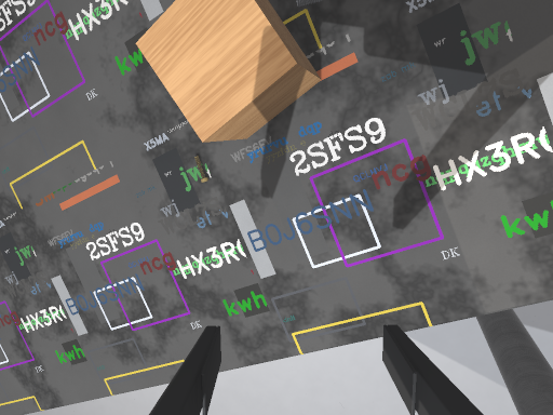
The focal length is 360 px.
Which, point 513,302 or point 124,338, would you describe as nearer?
point 513,302

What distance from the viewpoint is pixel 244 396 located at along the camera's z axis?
1.38 metres

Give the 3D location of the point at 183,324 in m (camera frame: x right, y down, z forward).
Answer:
(-0.069, 0.087, 0.269)

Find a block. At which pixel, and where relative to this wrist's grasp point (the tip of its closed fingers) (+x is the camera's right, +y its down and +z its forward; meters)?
(227, 65), offset (-0.032, -0.119, 0.009)

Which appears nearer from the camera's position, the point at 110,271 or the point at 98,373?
the point at 110,271

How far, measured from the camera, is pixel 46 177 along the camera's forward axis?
0.914 ft

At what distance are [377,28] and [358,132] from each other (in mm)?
54

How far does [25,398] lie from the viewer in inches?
13.51

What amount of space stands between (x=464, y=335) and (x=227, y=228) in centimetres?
109.5

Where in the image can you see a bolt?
[201, 171]

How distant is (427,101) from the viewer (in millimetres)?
190

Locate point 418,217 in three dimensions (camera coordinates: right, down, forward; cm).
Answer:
(8.0, 0.6, 20.4)

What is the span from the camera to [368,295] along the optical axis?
222 mm

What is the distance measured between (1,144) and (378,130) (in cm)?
28.5

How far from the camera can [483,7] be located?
17.5 cm

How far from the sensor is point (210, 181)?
238 millimetres

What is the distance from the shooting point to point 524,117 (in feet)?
0.59

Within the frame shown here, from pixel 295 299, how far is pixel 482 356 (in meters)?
1.10

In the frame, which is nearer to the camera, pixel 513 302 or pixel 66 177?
pixel 513 302
